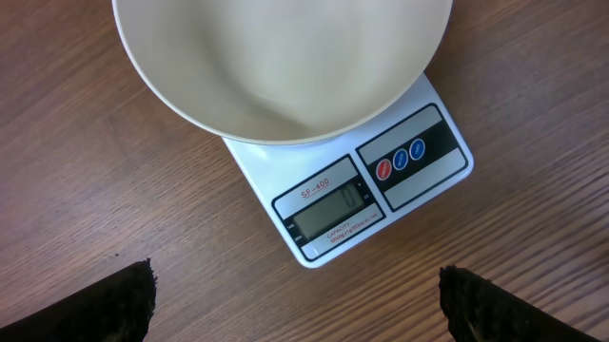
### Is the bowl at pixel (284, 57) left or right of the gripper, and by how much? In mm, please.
13 millimeters left

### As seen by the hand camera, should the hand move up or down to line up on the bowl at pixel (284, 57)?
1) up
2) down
1

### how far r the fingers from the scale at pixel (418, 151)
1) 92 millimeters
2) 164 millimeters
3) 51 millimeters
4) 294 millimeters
2

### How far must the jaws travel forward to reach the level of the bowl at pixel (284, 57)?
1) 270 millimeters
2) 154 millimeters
2

